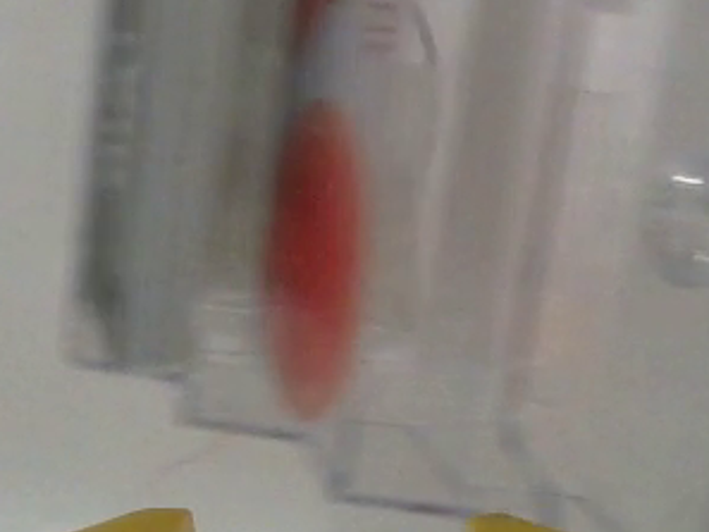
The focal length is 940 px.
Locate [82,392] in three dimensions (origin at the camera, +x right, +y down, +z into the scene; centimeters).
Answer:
(-6.3, 2.9, 21.5)

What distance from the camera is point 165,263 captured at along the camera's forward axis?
19.7cm

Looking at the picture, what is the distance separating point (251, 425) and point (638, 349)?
92 mm

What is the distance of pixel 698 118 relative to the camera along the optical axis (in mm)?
212

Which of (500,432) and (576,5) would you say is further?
(500,432)

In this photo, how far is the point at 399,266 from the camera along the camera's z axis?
214mm

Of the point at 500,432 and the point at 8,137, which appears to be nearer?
the point at 8,137

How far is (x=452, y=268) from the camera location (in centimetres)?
21.5

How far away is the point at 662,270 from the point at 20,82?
0.150m

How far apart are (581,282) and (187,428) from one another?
0.097m

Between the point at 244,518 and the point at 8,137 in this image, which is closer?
the point at 8,137

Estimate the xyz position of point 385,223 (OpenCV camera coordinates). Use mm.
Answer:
(7, -10, 212)

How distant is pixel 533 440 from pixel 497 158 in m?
0.068

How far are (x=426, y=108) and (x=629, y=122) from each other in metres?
0.046

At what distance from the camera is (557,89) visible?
0.208 m

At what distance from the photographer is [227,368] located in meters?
0.215

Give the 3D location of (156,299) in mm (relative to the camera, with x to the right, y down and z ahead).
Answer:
(-43, 7, 200)

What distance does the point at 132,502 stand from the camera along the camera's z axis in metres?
0.222

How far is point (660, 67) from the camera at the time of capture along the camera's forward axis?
209 mm

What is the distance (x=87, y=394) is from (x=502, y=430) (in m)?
0.097

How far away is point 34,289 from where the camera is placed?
0.682 feet
